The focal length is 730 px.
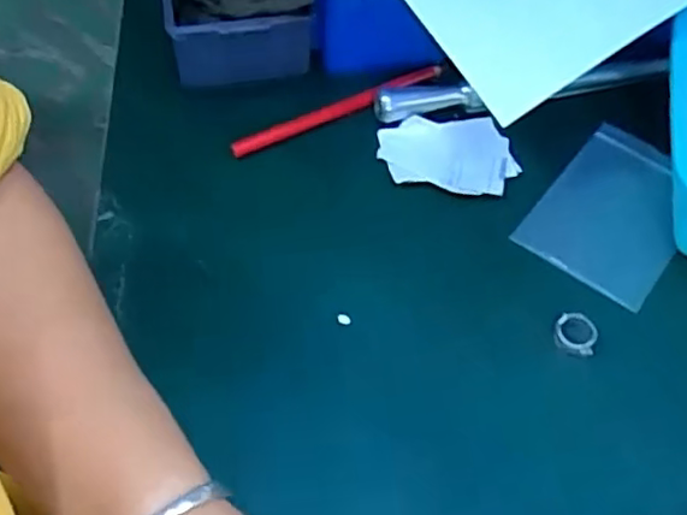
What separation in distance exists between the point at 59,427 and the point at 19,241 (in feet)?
0.261

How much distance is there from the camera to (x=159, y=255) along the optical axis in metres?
0.415

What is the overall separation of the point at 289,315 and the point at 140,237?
103mm

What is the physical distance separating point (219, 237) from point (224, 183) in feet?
0.143

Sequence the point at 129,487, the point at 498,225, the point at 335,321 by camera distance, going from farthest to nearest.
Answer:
the point at 498,225 > the point at 335,321 > the point at 129,487

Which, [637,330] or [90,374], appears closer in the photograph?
[90,374]

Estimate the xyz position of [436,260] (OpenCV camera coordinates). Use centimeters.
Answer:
(5.3, 0.2, 42.3)

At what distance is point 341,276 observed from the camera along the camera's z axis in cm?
41.4

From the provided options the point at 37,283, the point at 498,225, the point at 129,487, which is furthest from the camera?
the point at 498,225

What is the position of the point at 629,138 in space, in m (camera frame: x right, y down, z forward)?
(0.186, -0.077, 0.484)

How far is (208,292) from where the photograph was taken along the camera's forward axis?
405 millimetres

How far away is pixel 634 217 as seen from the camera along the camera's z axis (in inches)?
17.48

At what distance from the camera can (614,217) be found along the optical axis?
442mm

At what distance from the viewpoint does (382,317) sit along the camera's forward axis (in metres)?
0.401

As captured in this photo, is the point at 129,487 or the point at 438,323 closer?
the point at 129,487

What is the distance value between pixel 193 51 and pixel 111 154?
3.33 inches

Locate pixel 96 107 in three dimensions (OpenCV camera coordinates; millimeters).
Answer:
(-569, -345, 1653)

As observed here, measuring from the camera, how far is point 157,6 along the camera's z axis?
0.458m

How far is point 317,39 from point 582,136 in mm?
185

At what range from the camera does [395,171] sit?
1.488 feet

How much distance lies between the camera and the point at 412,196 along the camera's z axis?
1.472 ft

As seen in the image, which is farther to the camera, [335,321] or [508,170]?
[508,170]

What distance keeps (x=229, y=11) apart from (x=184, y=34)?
0.041m
